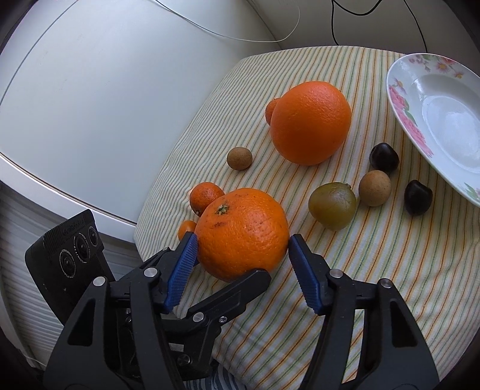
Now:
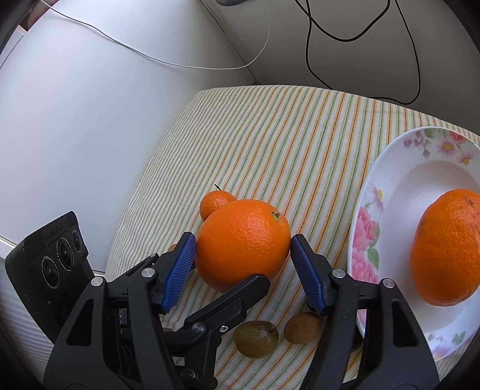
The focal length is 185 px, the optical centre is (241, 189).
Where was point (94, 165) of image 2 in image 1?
[146, 109]
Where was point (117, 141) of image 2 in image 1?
[170, 90]
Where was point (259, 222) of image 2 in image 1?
[325, 85]
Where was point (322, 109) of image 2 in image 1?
[350, 55]
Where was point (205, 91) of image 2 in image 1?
[250, 56]
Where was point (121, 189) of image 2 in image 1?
[170, 134]
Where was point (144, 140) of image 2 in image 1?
[195, 93]
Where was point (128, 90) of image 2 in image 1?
[182, 50]
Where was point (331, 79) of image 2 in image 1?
hidden
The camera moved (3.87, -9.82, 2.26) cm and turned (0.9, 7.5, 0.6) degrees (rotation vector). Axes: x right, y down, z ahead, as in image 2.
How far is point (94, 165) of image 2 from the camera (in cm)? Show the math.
Same point in image 1: (146, 109)
Lens distortion: too large to triangulate
Depth ≈ 23.3 cm
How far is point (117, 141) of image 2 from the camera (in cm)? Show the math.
Same point in image 1: (170, 90)
Lens distortion: too large to triangulate
Depth ≈ 25.4 cm
